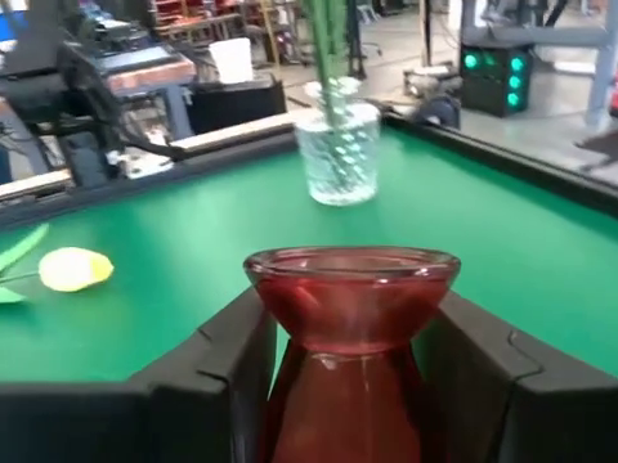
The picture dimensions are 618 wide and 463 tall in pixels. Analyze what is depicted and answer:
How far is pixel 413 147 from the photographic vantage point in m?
0.49

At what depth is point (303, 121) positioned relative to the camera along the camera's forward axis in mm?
375

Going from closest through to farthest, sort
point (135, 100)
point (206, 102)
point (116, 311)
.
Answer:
point (116, 311), point (135, 100), point (206, 102)

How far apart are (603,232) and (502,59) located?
3290 mm

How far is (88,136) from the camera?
0.42 m

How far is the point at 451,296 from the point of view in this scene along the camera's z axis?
9.2cm

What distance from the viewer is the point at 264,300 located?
83 millimetres

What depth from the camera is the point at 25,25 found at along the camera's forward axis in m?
0.40

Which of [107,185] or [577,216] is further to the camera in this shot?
[107,185]

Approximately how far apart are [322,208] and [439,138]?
182 millimetres

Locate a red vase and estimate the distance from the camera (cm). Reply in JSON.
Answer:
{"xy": [350, 309], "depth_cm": 7.4}

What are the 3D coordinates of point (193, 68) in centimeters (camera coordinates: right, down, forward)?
(-46.4, -65.4, 163.8)

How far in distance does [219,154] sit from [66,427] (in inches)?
19.62

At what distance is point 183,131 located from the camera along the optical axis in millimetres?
1751

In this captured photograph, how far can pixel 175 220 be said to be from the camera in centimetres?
40.6

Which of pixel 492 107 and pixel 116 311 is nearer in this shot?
pixel 116 311

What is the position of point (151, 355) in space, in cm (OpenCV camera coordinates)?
(-9.6, 7.5, 24.8)

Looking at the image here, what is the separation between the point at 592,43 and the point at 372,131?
3.25 metres
